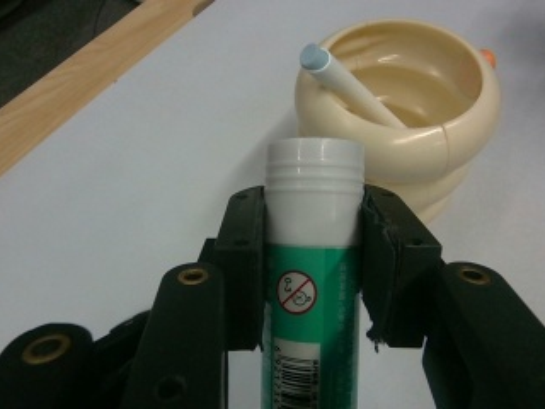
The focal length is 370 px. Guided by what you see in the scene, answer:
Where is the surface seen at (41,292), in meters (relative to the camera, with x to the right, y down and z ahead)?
(-0.152, 0.058, 0.243)

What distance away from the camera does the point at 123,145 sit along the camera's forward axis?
0.983 feet

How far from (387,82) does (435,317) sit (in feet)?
0.626

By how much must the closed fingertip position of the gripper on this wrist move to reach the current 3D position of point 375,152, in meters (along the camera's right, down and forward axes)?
(0.037, -0.031, 0.056)

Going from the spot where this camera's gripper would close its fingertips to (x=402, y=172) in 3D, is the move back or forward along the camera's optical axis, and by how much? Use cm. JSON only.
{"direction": "forward", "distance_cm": 6.1}

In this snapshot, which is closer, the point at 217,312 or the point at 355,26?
the point at 217,312

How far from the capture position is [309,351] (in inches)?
3.42

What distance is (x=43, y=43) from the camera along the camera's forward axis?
1423mm

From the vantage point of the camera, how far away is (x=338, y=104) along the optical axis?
0.176 m

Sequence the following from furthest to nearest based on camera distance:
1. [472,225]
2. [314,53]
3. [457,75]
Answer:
[472,225] > [457,75] > [314,53]

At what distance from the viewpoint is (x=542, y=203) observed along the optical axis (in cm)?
24.9

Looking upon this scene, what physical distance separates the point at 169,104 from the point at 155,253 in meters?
0.138

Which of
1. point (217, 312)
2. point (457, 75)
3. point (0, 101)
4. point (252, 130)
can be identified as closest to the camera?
point (217, 312)

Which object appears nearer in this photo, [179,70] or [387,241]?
[387,241]

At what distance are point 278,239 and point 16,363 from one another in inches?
2.19

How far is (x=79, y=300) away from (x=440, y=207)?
0.237m

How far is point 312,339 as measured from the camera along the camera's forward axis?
0.285 ft

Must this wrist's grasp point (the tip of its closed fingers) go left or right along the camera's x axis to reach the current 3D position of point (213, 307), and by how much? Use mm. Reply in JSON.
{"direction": "left", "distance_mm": 21}

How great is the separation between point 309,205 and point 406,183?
11.2 centimetres

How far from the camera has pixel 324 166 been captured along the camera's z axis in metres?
0.090

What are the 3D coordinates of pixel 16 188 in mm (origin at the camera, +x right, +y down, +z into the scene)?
(-199, -13, 287)

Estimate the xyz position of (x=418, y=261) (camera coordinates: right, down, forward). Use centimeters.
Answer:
(2.9, 1.2, 7.4)

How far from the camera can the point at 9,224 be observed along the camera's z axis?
10.66 inches

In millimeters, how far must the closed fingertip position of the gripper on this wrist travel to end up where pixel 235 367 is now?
133

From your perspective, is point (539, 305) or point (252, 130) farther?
point (252, 130)

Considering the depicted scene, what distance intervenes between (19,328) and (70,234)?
66 mm

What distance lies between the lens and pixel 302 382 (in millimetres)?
87
